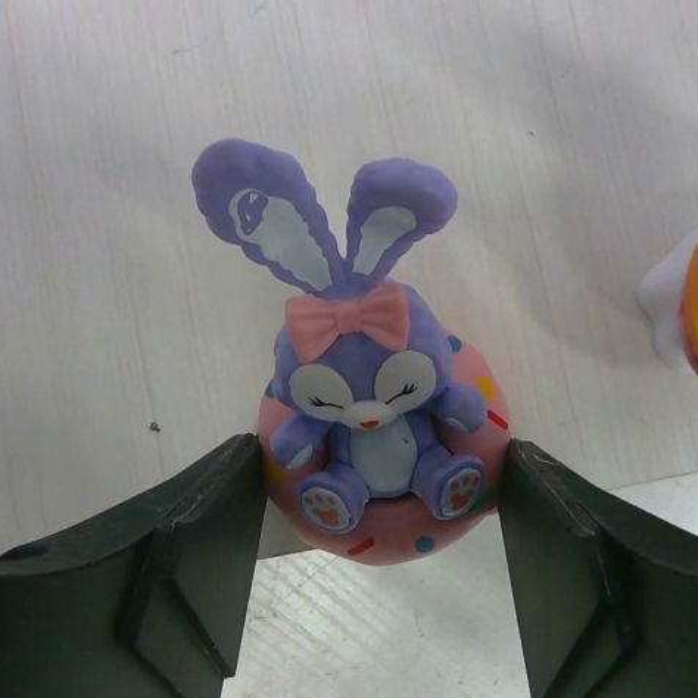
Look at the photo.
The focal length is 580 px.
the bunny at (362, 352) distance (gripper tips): 0.046 meters
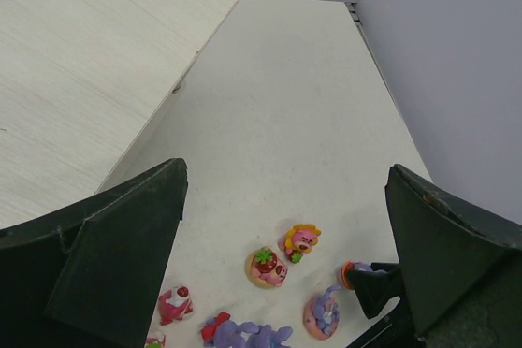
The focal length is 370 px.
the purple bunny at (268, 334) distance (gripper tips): 0.424 meters
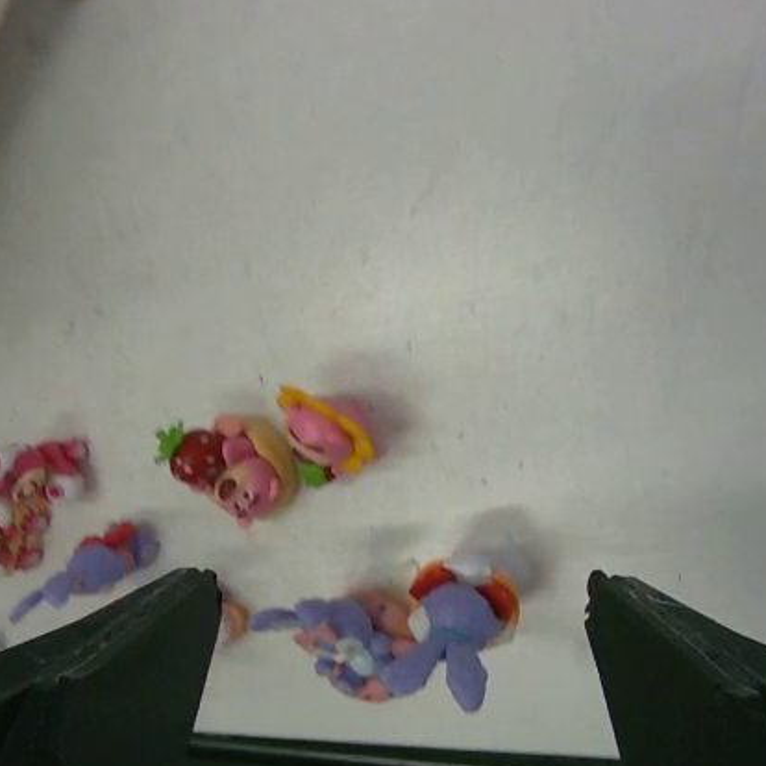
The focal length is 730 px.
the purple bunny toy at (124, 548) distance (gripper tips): 0.340 meters
